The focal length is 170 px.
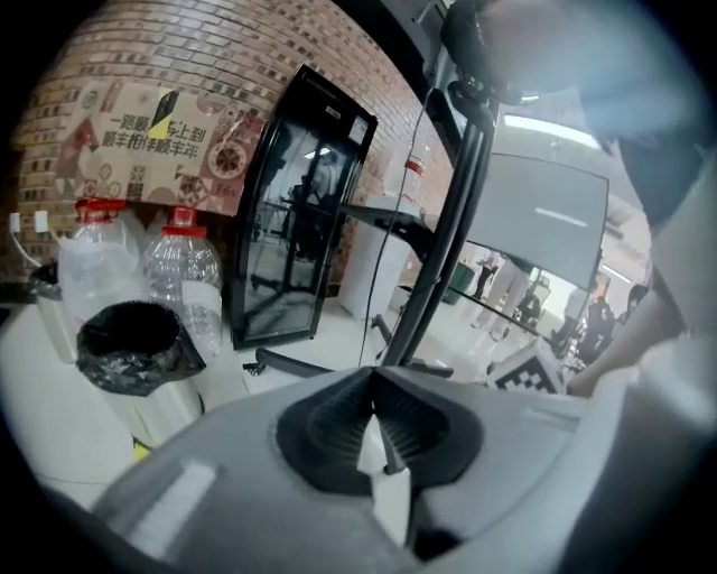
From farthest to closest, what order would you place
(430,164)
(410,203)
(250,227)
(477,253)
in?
(477,253) > (430,164) > (410,203) > (250,227)

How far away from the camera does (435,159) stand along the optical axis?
162.9 cm

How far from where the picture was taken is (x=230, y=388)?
1.307 ft

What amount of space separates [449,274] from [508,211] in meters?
1.097

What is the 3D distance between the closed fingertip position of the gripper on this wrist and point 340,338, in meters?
0.826

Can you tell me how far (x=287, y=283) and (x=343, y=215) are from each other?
1.097ft

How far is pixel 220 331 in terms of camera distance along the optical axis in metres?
0.485

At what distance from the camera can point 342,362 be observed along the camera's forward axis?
2.364ft

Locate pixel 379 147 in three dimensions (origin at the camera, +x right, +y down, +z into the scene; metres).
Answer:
(0.111, -1.017, 1.038)

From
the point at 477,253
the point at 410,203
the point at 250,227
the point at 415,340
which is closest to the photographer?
the point at 250,227

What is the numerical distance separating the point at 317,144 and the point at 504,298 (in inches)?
96.63

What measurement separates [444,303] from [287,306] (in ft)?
7.936

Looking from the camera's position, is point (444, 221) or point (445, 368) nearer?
point (444, 221)

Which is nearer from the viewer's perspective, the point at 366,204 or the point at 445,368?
the point at 445,368

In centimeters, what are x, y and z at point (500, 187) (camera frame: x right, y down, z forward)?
(112.4, -80.8, 105.4)

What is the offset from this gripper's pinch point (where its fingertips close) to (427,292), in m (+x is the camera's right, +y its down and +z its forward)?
(0.154, -0.036, 0.307)

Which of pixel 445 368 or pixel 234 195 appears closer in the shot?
pixel 234 195

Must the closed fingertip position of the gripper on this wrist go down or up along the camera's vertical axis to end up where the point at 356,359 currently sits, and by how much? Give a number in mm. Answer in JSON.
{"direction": "down", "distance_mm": 304}

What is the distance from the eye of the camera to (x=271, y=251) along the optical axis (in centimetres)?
50.4

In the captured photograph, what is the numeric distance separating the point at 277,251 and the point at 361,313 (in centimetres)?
71.7

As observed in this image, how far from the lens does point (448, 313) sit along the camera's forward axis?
6.813 feet

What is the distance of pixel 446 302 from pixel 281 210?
2.654 m

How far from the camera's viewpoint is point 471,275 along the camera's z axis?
7.639ft

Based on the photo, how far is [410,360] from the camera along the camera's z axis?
2.145 ft

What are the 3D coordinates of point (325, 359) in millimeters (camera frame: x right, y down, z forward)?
(-172, 330, 706)

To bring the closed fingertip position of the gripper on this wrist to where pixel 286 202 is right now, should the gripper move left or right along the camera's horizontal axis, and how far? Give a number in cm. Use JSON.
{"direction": "left", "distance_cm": 25.1}

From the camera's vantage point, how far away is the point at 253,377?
476 millimetres
